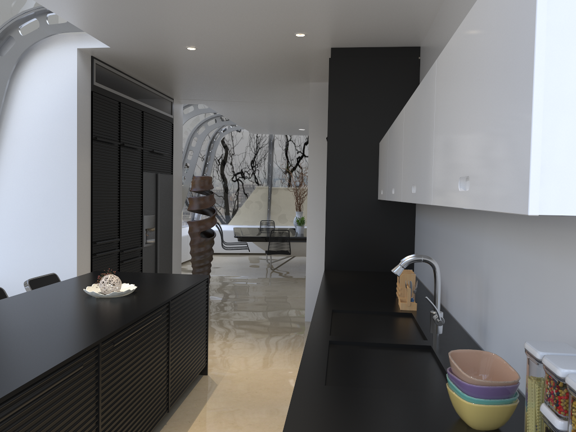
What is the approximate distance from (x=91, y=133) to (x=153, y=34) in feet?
4.34

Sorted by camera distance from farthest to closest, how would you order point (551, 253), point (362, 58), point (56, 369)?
point (362, 58) > point (56, 369) > point (551, 253)

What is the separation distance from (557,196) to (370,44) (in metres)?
3.92

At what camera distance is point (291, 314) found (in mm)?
6445

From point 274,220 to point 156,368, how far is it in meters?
10.1

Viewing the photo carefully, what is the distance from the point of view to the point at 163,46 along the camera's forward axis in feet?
15.3

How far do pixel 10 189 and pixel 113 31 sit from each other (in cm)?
192

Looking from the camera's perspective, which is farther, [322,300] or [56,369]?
[322,300]

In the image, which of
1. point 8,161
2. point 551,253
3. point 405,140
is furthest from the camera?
point 8,161

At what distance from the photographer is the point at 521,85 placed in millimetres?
901

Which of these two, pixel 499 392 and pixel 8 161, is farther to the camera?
pixel 8 161

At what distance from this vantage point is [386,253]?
15.0 ft

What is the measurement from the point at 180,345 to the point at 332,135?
7.48ft

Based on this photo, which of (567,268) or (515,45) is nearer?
(515,45)

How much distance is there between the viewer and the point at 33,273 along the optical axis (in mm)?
4897

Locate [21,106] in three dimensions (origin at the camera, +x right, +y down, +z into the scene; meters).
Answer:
(-2.59, -1.07, 4.84)

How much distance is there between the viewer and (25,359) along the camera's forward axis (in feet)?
6.69

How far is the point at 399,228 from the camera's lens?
4.55 metres

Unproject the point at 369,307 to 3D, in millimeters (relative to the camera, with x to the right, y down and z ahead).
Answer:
(506, 569, 3107)

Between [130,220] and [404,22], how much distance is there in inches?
150

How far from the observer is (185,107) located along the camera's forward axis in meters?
9.25

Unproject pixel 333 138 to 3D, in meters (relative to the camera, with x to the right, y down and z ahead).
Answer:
(0.42, -0.72, 4.59)

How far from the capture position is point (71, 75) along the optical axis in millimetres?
4763
